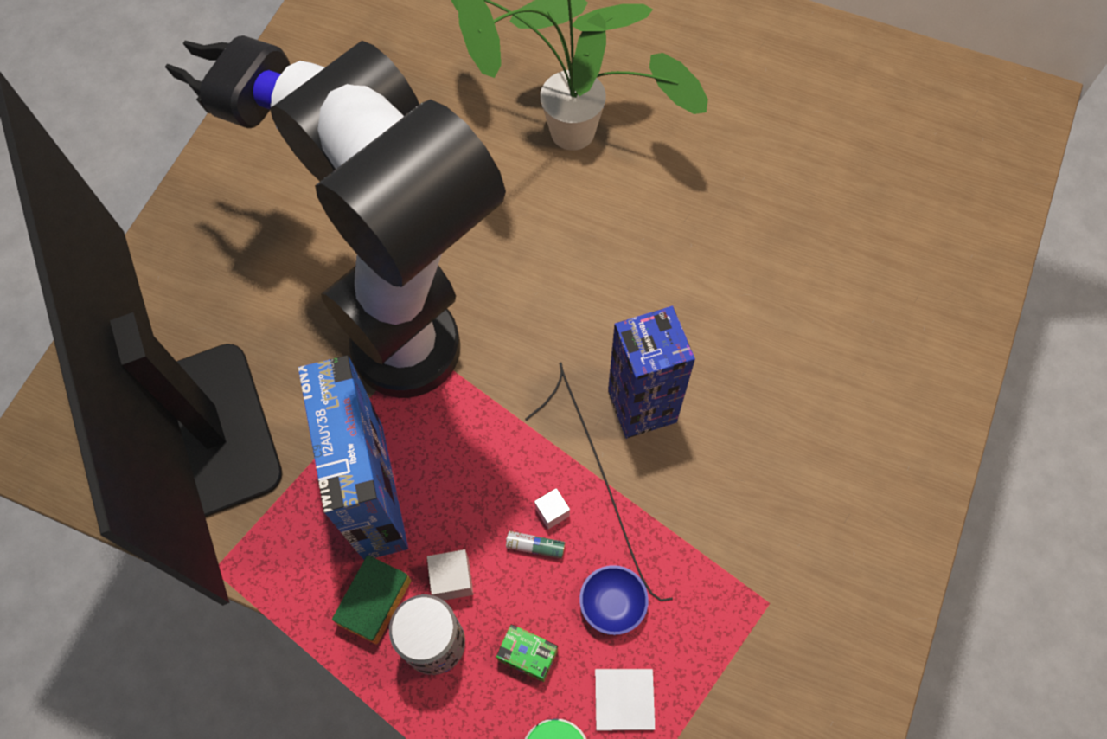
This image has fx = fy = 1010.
(1) Of the two, the box near (352, 459) and the bowl near (613, 600), which one is farther back?
Solution: the bowl
(2) teleop here, will the bowl near (613, 600) fit between the pads at 4.8 cm open?
Solution: no
